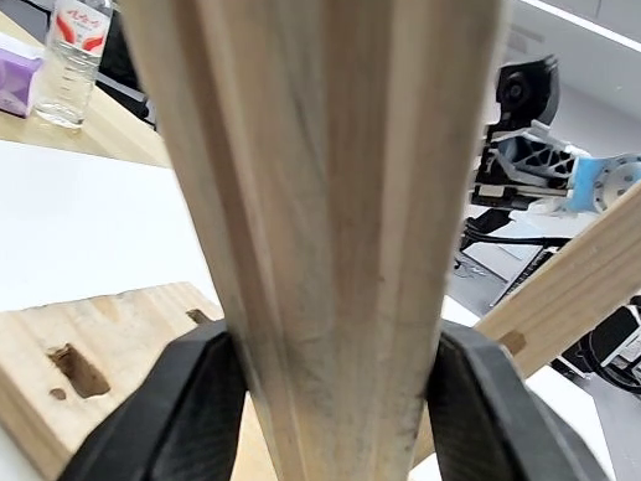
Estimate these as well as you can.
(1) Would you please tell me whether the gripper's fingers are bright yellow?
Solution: No, they are dark.
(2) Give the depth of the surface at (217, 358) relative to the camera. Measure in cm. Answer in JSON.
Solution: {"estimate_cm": 7.2}
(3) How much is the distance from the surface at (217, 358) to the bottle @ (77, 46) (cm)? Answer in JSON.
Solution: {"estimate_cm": 60.1}
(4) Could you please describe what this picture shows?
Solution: A gripper with dark fingers holds a piece of wood in front of the camera, with more wooden pieces on a white surface, a few items on a table, and a robot arm in the background.
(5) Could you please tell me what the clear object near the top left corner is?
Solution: A clear bottle with a red and white label.
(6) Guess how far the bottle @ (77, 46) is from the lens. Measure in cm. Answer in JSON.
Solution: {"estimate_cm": 52.5}
